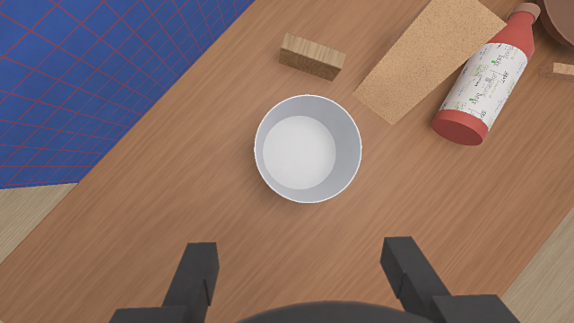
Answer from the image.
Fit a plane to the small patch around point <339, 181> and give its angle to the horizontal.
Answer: about 86 degrees
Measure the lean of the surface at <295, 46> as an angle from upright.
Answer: about 89 degrees
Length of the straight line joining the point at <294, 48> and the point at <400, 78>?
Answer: about 13 cm
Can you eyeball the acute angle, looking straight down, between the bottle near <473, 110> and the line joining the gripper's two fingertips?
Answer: about 57 degrees
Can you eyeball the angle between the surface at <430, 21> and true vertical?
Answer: about 40 degrees
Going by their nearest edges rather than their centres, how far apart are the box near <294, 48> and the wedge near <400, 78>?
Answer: about 3 cm
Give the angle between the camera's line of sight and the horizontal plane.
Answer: about 85 degrees
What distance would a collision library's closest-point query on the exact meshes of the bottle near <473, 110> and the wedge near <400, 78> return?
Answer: about 3 cm
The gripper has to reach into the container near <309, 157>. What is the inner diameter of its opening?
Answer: about 11 cm
